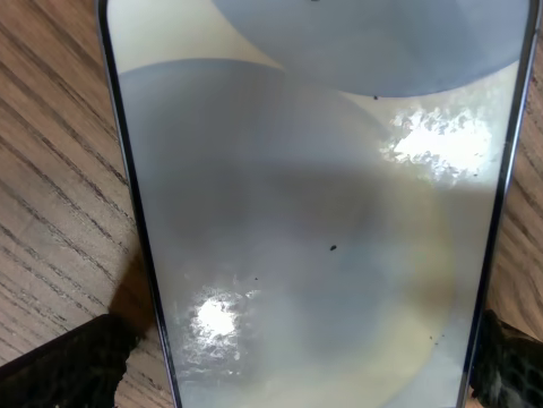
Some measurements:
Tell me the distance from the viewpoint to the point at (x=492, y=254).
(1) 51 millimeters
(2) 84 millimeters
=> 2
If I'm looking through this camera, how far away is the point at (x=493, y=58)?
(1) 35 millimeters
(2) 66 millimeters
=> 2
Tell me the distance from the viewpoint to the point at (x=101, y=260).
(1) 167 millimeters
(2) 94 millimeters
=> 2
please estimate depth for the point at (x=108, y=181)
(1) 56 millimeters
(2) 133 millimeters
(3) 205 millimeters
(4) 86 millimeters
=> 4
does the point at (x=139, y=118) sit further than 48 millimeters away from the lens
(1) No
(2) Yes
=> 2
please estimate depth for the point at (x=244, y=320)
(1) 655 millimeters
(2) 339 millimeters
(3) 176 millimeters
(4) 91 millimeters
=> 4
From the viewpoint of this shot, is the point at (x=33, y=260) under 60 millimeters away?
(1) Yes
(2) No
=> 2
